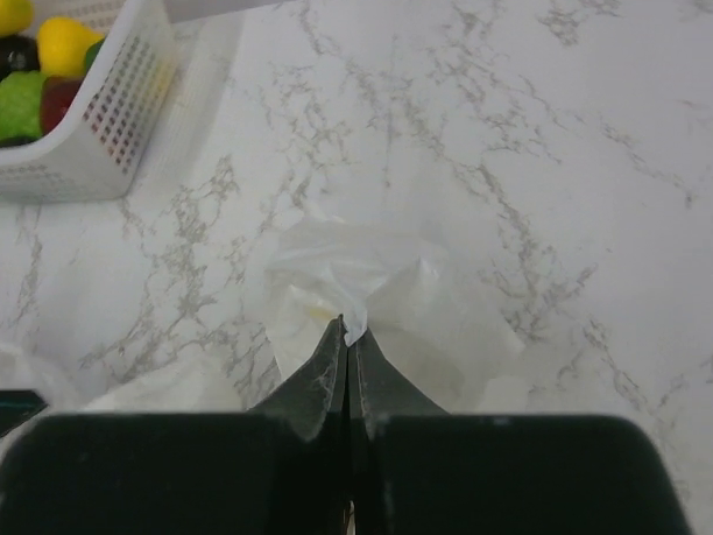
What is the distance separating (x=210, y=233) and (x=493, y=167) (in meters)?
0.235

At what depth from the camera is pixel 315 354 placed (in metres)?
0.112

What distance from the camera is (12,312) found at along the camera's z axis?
0.397 metres

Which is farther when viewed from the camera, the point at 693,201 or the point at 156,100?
the point at 156,100

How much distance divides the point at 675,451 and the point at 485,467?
27.5cm

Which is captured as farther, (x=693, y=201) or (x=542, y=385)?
(x=693, y=201)

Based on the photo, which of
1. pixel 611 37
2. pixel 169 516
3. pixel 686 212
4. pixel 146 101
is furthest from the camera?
pixel 146 101

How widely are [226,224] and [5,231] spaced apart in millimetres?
250

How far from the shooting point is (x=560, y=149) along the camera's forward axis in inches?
13.34

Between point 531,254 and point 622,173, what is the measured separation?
3.56 inches

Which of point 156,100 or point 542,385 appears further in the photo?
point 156,100

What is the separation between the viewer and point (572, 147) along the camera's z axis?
13.29 inches

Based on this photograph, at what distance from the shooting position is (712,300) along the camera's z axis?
10.55 inches

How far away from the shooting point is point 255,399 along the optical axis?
1.009 ft

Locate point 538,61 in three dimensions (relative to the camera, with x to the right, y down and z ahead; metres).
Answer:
(0.155, -0.175, 0.384)

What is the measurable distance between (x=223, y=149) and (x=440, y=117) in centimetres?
20.1

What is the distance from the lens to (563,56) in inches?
14.94

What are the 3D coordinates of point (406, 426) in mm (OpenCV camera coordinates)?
(4, 12, 34)

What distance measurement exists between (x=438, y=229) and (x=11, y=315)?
1.235ft

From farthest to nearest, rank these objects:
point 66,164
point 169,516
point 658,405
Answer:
point 66,164 → point 658,405 → point 169,516

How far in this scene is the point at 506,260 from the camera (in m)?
0.310

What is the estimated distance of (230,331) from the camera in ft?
1.101

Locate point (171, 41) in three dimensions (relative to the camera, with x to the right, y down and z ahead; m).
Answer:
(-0.194, -0.238, 0.475)
